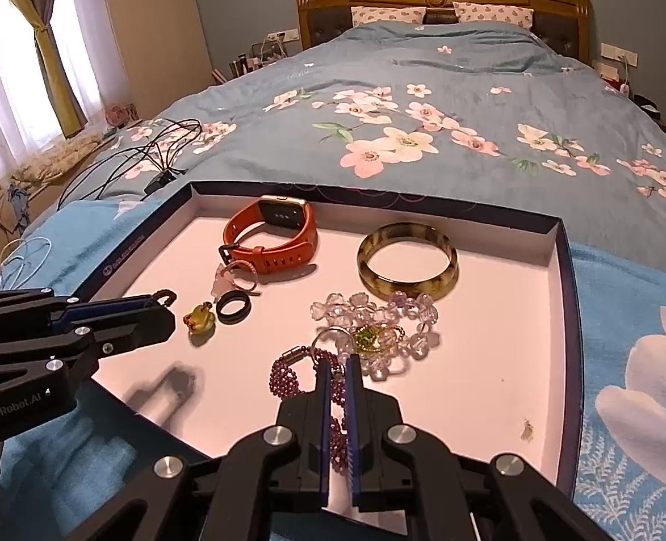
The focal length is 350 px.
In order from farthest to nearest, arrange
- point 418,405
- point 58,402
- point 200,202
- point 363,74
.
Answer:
point 363,74 → point 200,202 → point 418,405 → point 58,402

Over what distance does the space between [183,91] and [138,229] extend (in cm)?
268.3

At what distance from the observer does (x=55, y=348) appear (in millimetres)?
99

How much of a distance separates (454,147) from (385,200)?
0.323m

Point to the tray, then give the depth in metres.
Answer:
[563,254], 0.168 metres

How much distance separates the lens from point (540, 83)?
2.812ft

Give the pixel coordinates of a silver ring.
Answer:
(330, 340)

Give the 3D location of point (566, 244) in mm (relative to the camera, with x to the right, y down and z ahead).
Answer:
(132, -16, 165)

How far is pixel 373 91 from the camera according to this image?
691 mm

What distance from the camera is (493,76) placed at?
94.6 cm

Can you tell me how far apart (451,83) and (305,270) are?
839 mm

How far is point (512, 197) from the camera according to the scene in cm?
37.1

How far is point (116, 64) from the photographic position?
1.761 metres

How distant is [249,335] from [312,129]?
420 millimetres

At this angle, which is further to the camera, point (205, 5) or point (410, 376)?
point (205, 5)

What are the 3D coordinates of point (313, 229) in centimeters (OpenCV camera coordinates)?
(-1.3, -2.8, 23.4)

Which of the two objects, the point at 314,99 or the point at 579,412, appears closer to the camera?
the point at 579,412

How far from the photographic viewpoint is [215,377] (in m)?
0.173

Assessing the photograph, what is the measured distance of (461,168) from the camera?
42.8 centimetres
